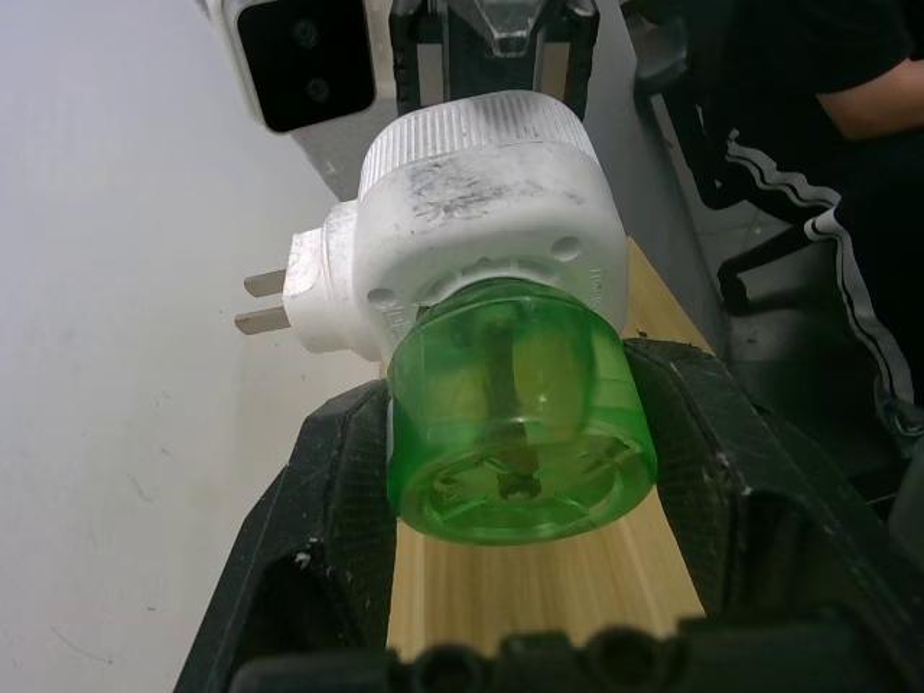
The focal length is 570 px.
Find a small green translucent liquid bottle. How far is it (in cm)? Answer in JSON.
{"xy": [521, 439], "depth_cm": 7.6}
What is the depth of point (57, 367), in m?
0.321
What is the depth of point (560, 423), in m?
0.076
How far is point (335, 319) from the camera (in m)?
0.120
